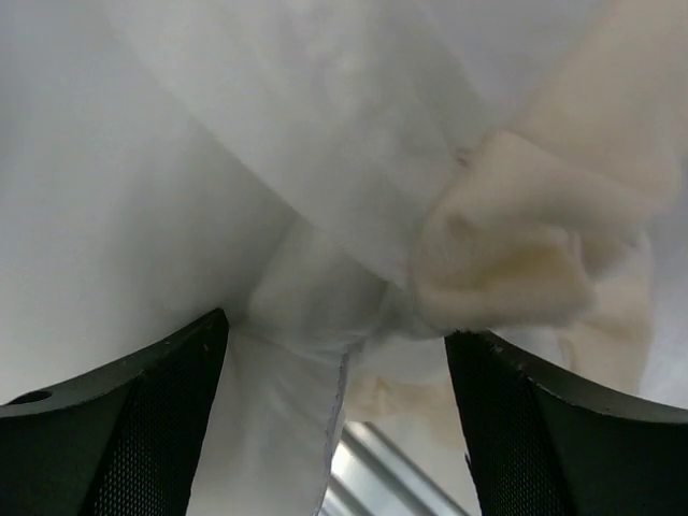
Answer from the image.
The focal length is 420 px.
depth reading for the point at column 390, row 91: 5.1 inches
nearer to lens (the point at column 280, row 249 / the point at column 385, row 458): the point at column 280, row 249
the point at column 466, row 268 depth estimate: 4.9 inches
depth to the point at column 323, row 52: 4.9 inches
the point at column 232, row 406 camera distance: 5.6 inches
the point at column 244, row 413 depth value: 5.7 inches
